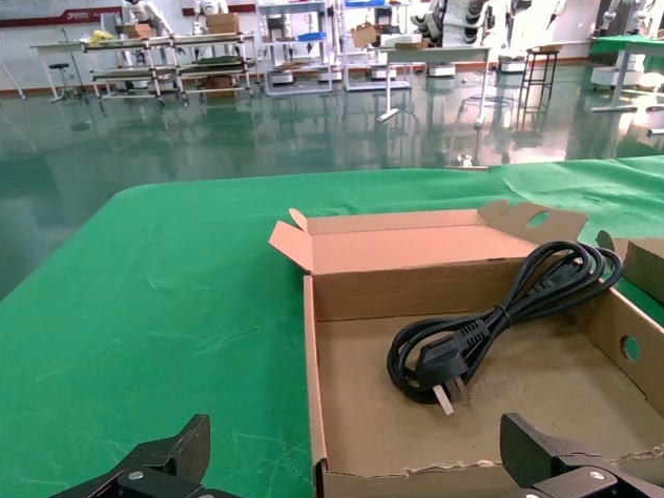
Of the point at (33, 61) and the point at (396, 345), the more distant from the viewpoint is the point at (33, 61).
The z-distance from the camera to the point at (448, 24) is 284cm.
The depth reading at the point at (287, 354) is 35cm.
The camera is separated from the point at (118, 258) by 51cm.
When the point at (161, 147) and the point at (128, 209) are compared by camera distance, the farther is the point at (161, 147).
